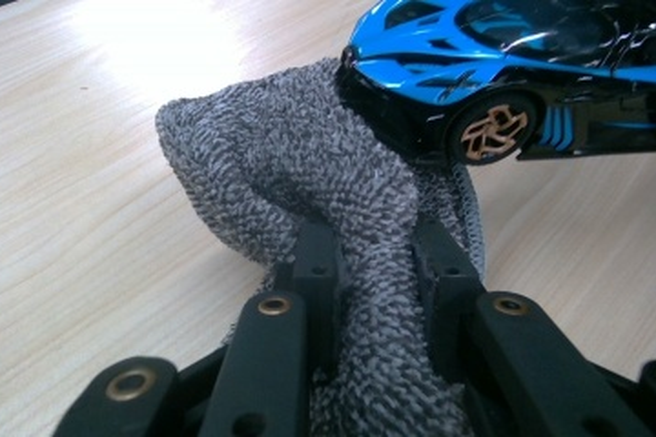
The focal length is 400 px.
open gripper how much for the car wheel seen at (x=492, y=128), in millimetres? No need to be exact.
=> About 23mm.
distance from camera to the car wheel seen at (x=492, y=128), in millimetres? No need to be exact.
=> About 99mm.
Could you work out the distance between the car wheel seen at (x=492, y=128) and the grey knitted cloth seen at (x=277, y=159), in millimetres? No need to be exact.
=> About 55mm.
Guess how far the grey knitted cloth seen at (x=277, y=159) is from the lens. Measure in millimetres. No need to be exact.
=> About 99mm.
